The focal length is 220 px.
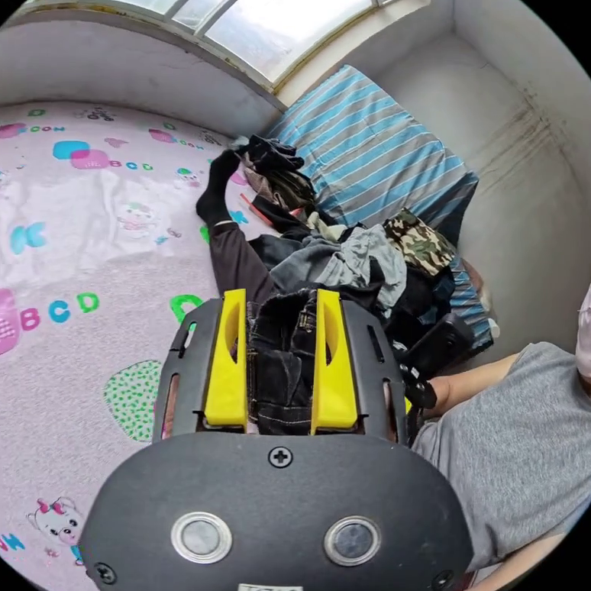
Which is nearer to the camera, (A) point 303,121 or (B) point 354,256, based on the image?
(B) point 354,256

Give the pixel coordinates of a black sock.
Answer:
[216, 185]

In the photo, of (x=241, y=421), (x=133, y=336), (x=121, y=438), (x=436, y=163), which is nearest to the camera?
(x=241, y=421)

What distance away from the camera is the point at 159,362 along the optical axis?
0.237 metres

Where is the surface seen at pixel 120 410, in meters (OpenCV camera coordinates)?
(-0.198, 0.134, 0.173)

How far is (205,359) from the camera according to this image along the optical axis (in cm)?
7.5

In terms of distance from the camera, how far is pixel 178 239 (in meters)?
0.343

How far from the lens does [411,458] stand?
0.046 meters

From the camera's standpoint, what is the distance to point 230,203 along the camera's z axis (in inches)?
21.42

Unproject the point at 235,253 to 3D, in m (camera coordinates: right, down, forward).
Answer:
(-0.102, -0.073, 0.354)

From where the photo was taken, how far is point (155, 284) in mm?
274

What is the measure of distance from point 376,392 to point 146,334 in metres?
0.280

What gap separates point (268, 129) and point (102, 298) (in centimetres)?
120.3

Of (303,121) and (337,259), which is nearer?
(337,259)

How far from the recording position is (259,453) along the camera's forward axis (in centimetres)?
4.7

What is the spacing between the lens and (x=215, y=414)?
2.34 inches

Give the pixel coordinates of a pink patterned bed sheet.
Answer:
(18, 350)

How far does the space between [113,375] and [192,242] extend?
10.44 inches

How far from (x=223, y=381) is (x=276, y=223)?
0.624 metres
